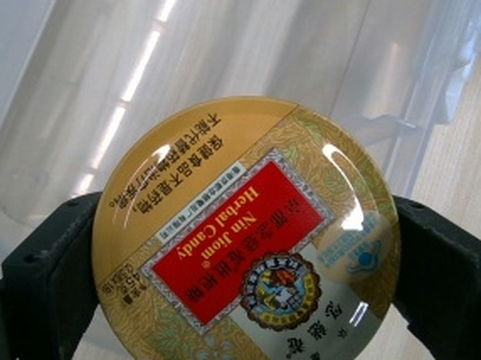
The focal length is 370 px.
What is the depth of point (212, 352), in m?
0.078
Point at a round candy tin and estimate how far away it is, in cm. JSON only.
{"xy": [248, 234], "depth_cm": 7.7}
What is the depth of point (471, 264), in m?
0.067
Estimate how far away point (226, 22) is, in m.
0.225
